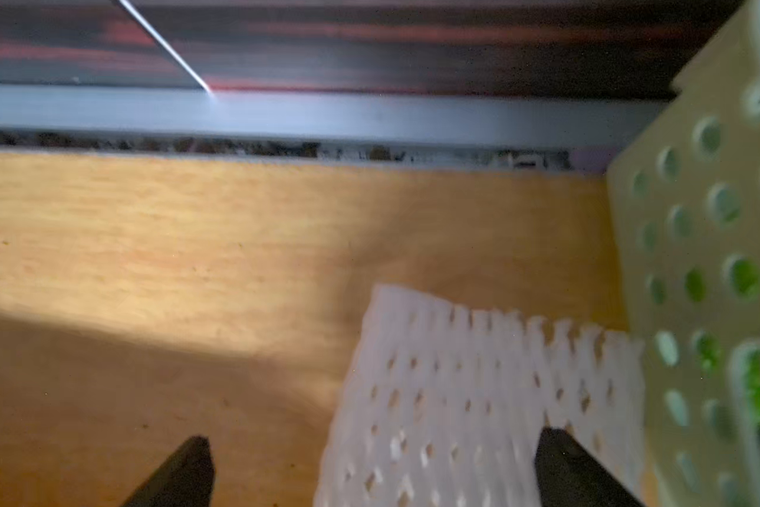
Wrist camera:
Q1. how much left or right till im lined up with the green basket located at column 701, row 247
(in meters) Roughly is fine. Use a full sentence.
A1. To line the gripper up with the green basket located at column 701, row 247, it needs to move 0.08 meters to the right.

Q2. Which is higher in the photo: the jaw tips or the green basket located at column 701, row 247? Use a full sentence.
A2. The green basket located at column 701, row 247 is higher in the photo.

